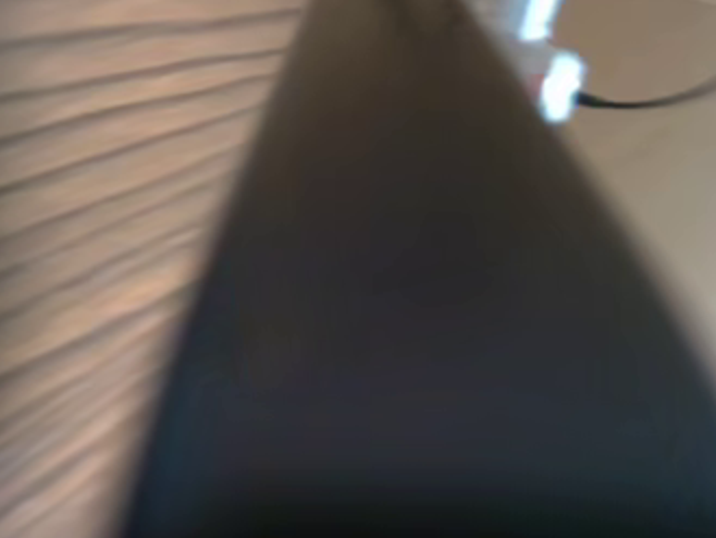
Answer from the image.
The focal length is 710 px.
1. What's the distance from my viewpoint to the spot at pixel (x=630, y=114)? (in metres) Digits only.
0.831
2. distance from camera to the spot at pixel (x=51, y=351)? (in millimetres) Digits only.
131
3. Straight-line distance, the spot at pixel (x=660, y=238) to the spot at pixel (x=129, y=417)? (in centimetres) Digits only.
82.0
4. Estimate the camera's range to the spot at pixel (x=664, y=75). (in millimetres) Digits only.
805
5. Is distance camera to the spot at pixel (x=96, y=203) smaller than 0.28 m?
yes
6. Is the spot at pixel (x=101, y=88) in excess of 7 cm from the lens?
yes
